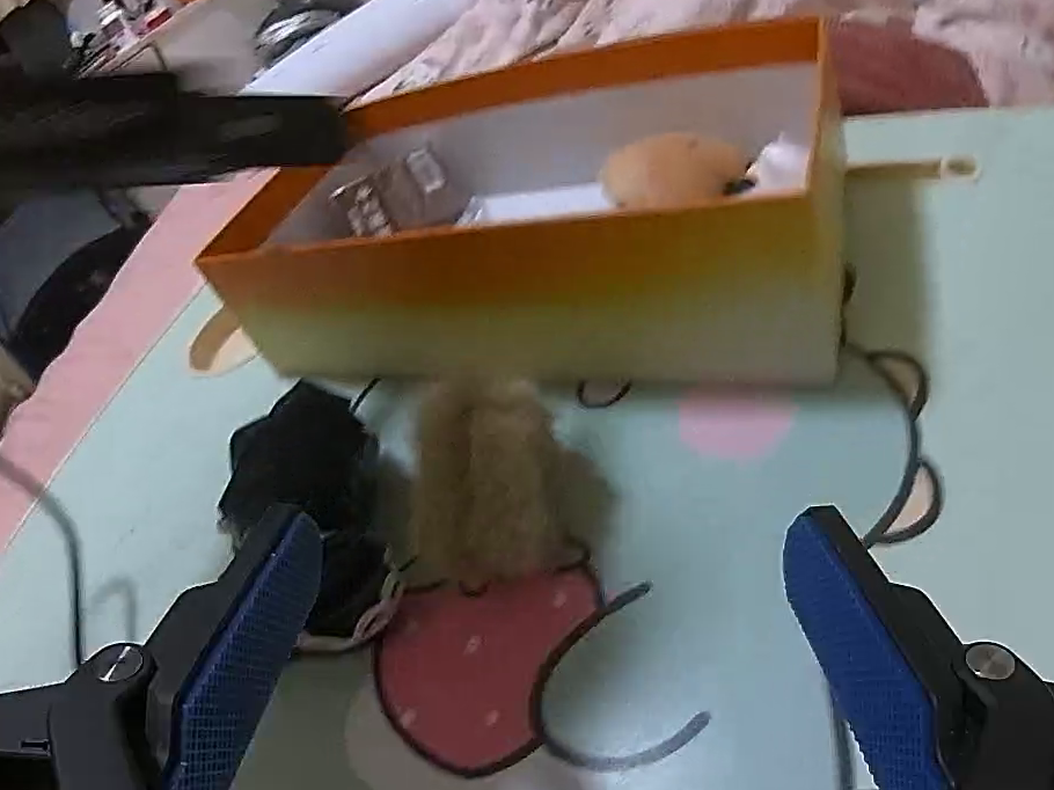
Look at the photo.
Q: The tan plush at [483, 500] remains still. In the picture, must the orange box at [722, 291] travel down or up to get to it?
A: down
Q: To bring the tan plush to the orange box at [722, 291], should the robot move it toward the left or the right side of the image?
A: right
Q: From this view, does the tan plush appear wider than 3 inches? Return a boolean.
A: false
